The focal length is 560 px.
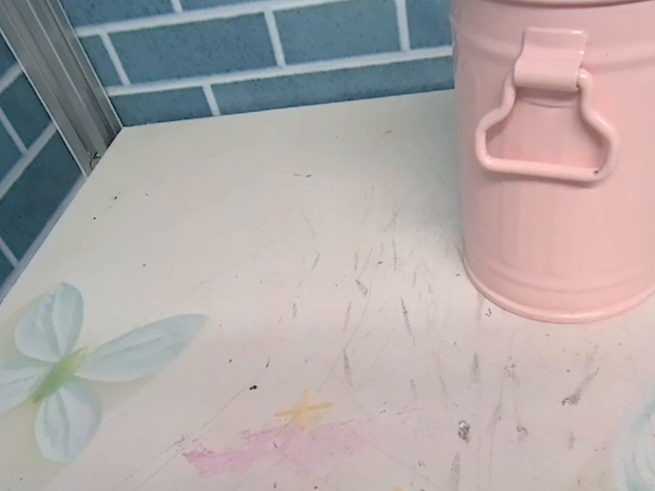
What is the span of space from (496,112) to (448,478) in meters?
0.12

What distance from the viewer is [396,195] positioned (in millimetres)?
328

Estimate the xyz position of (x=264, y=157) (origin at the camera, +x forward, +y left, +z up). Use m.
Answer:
(0.395, 0.039, 0.050)

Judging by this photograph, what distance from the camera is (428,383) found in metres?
0.22

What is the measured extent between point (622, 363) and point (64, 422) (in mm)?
243

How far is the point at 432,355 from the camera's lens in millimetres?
233

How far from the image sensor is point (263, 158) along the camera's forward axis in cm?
39.5

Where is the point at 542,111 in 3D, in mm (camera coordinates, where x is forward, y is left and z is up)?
(182, -69, 39)

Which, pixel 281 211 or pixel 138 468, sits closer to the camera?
pixel 138 468

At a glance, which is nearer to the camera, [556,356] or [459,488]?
[459,488]

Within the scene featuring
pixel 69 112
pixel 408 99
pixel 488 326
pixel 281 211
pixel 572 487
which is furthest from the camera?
pixel 69 112

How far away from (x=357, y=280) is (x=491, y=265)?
0.235ft

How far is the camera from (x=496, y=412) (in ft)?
0.67

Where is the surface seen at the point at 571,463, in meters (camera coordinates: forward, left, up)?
(0.181, -0.087, -0.072)

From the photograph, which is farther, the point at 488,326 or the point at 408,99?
the point at 408,99

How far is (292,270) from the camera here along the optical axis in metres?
0.30

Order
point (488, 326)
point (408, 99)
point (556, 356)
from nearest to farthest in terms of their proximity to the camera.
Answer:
point (556, 356)
point (488, 326)
point (408, 99)

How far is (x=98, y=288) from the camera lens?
33.1 cm

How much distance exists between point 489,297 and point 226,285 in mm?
138

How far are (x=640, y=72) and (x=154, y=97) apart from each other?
41.1 cm

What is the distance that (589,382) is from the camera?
20.3cm

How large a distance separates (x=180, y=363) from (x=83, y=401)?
0.05m

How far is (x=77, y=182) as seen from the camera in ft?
1.68
